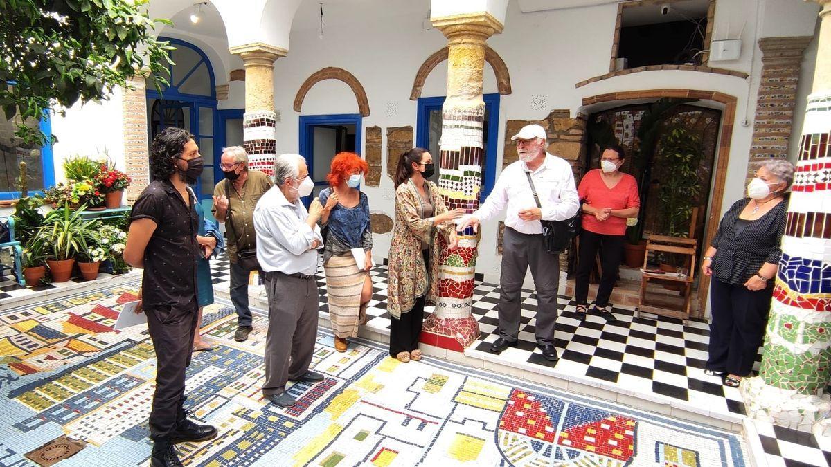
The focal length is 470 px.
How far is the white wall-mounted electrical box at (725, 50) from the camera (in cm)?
480.5
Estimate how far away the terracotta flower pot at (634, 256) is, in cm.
596.9
